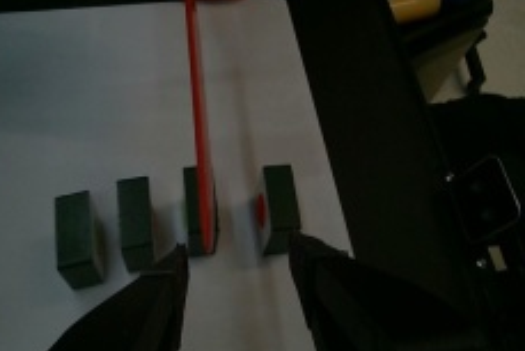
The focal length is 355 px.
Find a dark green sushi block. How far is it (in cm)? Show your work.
Position in the image: (141, 223)
Edges: (119, 225), (148, 223)
Apparent span = √((148 − 119)² + (225 − 223)²) = 29 px
True span ≈ 1.7 cm
Distance from the camera = focal length × true span / apparent span = 355 × 1.7 / 29 = 20.8 cm
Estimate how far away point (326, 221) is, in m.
0.252
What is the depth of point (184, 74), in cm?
29.0
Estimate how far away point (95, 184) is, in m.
0.248
